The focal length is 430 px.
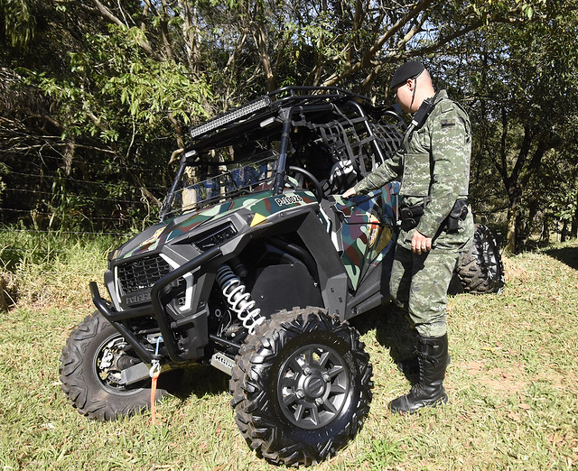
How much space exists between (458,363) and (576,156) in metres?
9.97

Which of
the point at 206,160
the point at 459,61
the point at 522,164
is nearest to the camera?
the point at 206,160

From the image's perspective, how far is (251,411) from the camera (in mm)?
2258

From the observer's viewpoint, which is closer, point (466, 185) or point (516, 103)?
point (466, 185)

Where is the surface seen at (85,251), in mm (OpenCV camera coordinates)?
(-2816, 219, 5953)

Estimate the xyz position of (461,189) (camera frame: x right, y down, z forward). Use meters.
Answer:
(1.09, -0.29, 2.71)

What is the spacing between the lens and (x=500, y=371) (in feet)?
11.3

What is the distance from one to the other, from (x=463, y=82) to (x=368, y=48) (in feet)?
10.9

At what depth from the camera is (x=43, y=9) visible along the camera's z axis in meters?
6.55

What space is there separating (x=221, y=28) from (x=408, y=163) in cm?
578

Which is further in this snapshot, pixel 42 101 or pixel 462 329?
pixel 42 101

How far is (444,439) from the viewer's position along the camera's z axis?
2645 mm

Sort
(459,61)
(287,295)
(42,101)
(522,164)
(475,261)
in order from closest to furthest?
1. (287,295)
2. (475,261)
3. (42,101)
4. (459,61)
5. (522,164)

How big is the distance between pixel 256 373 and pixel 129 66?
12.7ft

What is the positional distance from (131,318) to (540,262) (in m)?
6.00

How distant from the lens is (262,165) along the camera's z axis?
11.1 feet

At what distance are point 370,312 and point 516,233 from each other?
12850 mm

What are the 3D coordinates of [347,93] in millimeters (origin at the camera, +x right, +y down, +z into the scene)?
(523, -1276, 3861)

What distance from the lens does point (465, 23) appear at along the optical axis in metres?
6.91

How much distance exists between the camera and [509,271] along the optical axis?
5.65 m

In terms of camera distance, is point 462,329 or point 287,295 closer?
point 287,295

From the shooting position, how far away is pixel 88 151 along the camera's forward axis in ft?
27.2

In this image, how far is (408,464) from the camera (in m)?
2.49
